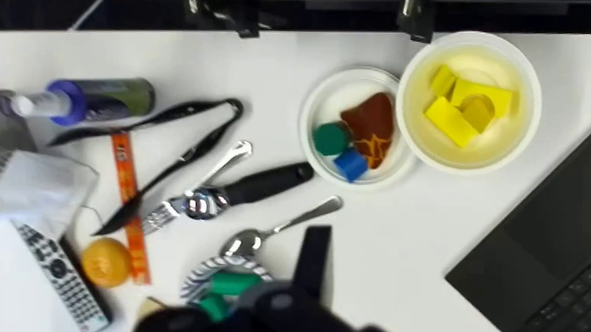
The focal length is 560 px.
From this vantage point, how far off is the point at x=106, y=163?

The estimated depth of the point at x=106, y=163 from the camera is 808 millimetres.

What's the 3D distance the laptop at x=566, y=205 to the point at x=412, y=94?

From the laptop at x=566, y=205 to the point at x=412, y=94 it is 221 millimetres.

Based on this photo, what's the distance between the point at x=106, y=163 and the point at x=49, y=14?

The straight-line distance between the point at x=106, y=163 and the point at x=49, y=14 is 1115 millimetres.

Which sits closer to the camera, the point at x=49, y=14 or the laptop at x=566, y=205, in this frame?

Comparing the point at x=49, y=14 with the laptop at x=566, y=205, the nearer to the camera is the laptop at x=566, y=205.

